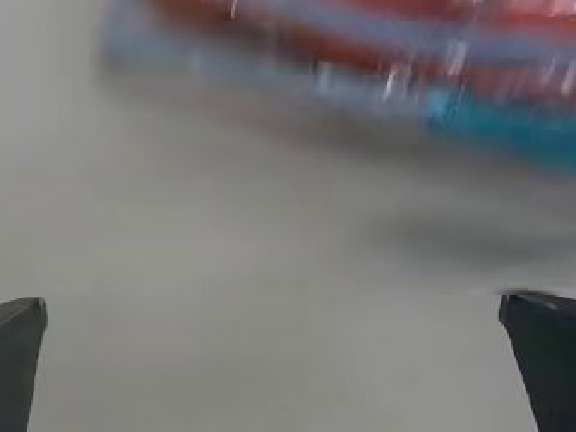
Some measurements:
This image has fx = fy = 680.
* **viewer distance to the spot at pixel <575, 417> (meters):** 0.085
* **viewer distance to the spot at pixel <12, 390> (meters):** 0.080
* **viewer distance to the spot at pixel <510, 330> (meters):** 0.103
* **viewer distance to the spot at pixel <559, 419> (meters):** 0.089
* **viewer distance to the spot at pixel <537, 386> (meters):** 0.095
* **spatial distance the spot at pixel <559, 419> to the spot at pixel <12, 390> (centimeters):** 6.9
